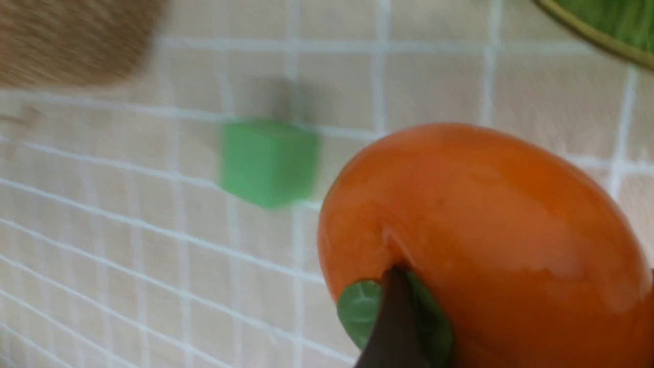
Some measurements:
which of the spot at pixel (289, 264) and the spot at pixel (479, 40) does the camera see from farther away
Answer: The spot at pixel (289, 264)
Which is closest to the camera between the spot at pixel (477, 293) and the spot at pixel (276, 190)?
Answer: The spot at pixel (477, 293)
Could you check which is nearer to the camera, the spot at pixel (109, 354) or the spot at pixel (190, 100)?
Answer: The spot at pixel (190, 100)
